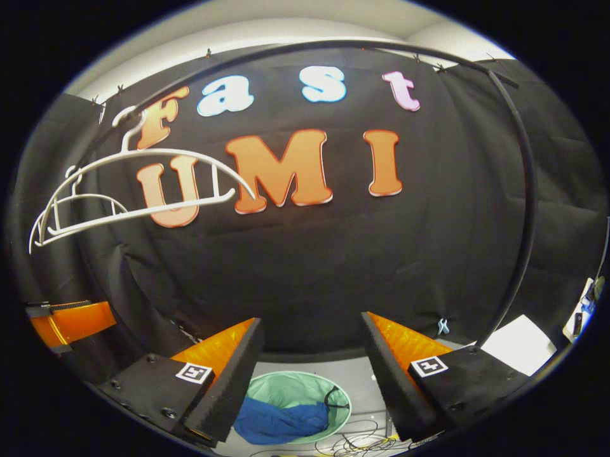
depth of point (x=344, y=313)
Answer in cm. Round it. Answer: 89
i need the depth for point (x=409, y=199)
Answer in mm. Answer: 782
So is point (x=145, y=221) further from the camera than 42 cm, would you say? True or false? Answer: True.
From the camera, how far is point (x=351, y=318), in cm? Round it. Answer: 90
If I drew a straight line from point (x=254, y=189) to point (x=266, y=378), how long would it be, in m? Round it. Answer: 0.79
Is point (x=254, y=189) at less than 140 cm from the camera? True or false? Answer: True.
